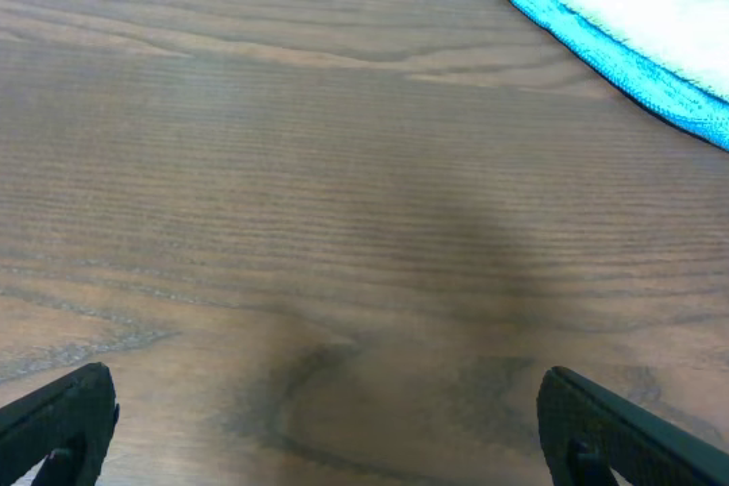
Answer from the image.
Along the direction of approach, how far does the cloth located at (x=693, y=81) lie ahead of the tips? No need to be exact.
Around 23cm.
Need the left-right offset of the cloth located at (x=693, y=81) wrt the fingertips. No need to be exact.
Right 24cm.
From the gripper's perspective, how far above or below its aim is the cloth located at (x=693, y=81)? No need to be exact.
Up 5cm.
